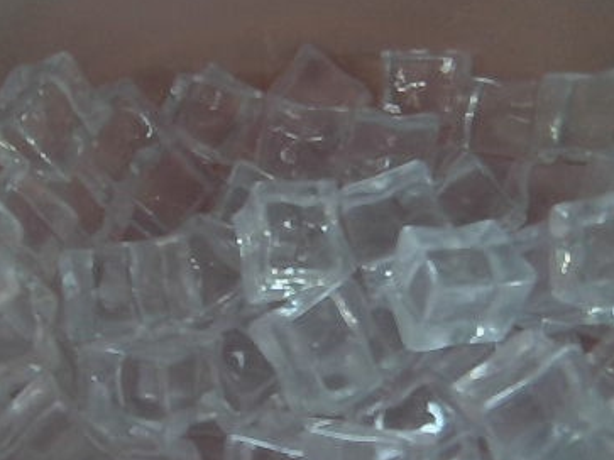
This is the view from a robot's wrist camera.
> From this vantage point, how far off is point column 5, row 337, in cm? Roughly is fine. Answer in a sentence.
In camera coordinates, point column 5, row 337 has a depth of 16 centimeters.
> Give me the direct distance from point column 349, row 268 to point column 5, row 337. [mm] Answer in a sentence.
The estimated distance from point column 5, row 337 to point column 349, row 268 is 82 millimeters.
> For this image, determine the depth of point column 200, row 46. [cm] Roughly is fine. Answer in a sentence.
From the lens, point column 200, row 46 is about 24 centimeters away.
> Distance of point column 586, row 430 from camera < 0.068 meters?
no
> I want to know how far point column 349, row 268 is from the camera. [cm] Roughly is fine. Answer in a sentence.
Point column 349, row 268 has a depth from the camera of 19 centimeters.
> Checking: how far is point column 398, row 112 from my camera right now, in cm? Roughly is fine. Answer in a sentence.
Measured from the camera, point column 398, row 112 is 24 centimeters away.
